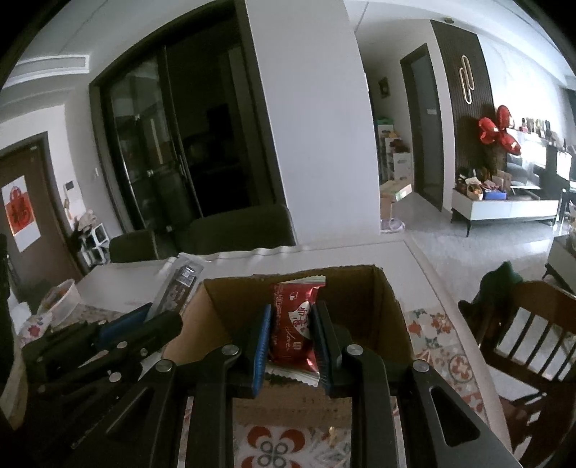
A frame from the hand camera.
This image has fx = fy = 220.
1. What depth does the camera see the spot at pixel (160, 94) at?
113.6 cm
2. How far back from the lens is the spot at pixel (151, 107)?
118.9 cm
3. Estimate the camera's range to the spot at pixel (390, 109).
308.5 cm
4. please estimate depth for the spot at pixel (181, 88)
114.7 cm
